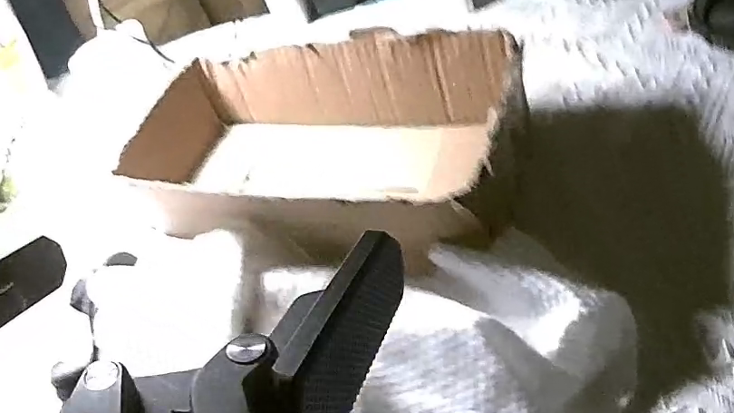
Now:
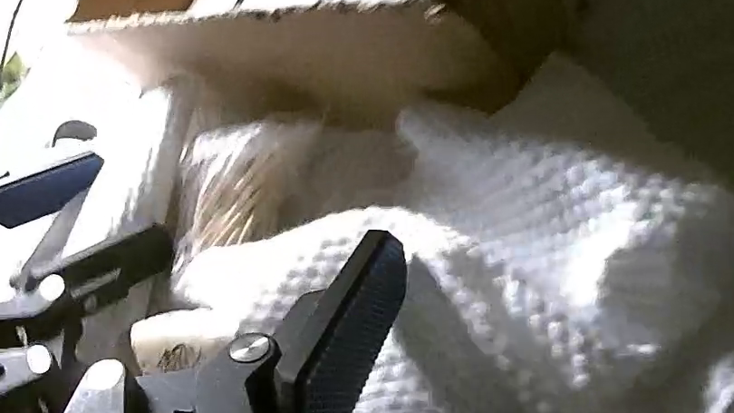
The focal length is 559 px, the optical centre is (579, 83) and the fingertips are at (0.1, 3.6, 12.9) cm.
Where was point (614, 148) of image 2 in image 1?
[553, 275]
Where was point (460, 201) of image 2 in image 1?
[482, 297]
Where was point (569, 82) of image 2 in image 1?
[521, 242]
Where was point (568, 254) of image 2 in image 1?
[535, 326]
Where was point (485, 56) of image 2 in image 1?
[474, 226]
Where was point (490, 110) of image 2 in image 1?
[481, 249]
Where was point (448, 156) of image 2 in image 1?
[468, 273]
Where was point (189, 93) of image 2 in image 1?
[250, 240]
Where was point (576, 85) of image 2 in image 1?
[525, 244]
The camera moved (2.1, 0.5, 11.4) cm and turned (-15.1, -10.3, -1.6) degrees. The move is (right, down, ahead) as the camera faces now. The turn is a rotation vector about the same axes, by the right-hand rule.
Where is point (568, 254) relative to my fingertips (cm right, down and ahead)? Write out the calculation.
Same point in image 1: (535, 326)
Lens distortion: too large to triangulate
Depth by eye ≈ 10.6 cm
Right of the camera = (x − centre x) × depth ÷ focal length = (568 − 579) × 10.6 ÷ 559 = -0.2 cm
Down from the camera = (y − centre y) × depth ÷ focal length = (254 − 83) × 10.6 ÷ 559 = 3.2 cm
From the fingertips = (right, down, depth) − fingertips = (-0.2, 3.2, 10.6) − (0.1, 3.6, 12.9) = (-0.3, -0.4, -2.3) cm
Between the fingers? yes
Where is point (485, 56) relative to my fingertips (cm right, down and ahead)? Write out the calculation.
Same point in image 1: (474, 226)
Lens distortion: small
With the camera's turn undone = (474, 226) rotated by (15.1, 10.3, 1.6) degrees = (576, 73)
Disparity in x = 576 − 485 = 91 px
Pixels from centre = 576 − 579 = -3 px
Depth = (focal length × move right − pixels from centre × move ahead) ÷ disparity = (559 × 2.1 − (-3) × 11.4) ÷ 91 = (1173.9 − (-34.2)) ÷ 91 = 1208.1 ÷ 91 = 13.3 cm
Right of the camera = (x − centre x) × depth ÷ focal length = (485 − 579) × 13.3 ÷ 559 = -2.2 cm
Down from the camera = (y − centre y) × depth ÷ focal length = (56 − 83) × 13.3 ÷ 559 = -0.6 cm
From the fingertips = (right, down, depth) − fingertips = (-2.2, -0.6, 13.3) − (0.1, 3.6, 12.9) = (-2.3, -4.2, 0.4) cm
Between the fingers? no
